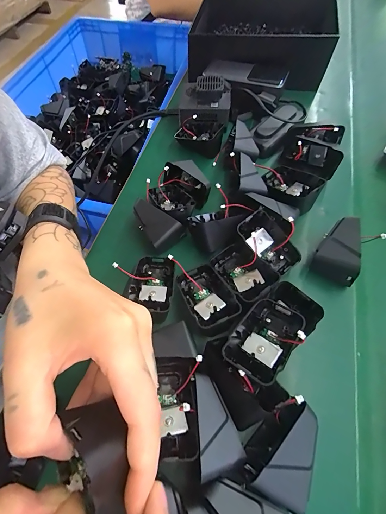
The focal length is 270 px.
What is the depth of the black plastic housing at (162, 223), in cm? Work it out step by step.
Opposite edges: (134, 205), (181, 237)
True size ≈ 6.8 cm
Apparent size = √((181 − 134)² + (237 − 205)²) = 57 px
Depth = focal length × true size / apparent size = 270 × 6.8 / 57 = 32.2 cm
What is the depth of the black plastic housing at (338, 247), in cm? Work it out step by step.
Opposite edges: (343, 217), (343, 286)
True size ≈ 7.4 cm
Apparent size = 286 − 217 = 69 px
Depth = focal length × true size / apparent size = 270 × 7.4 / 69 = 29.0 cm
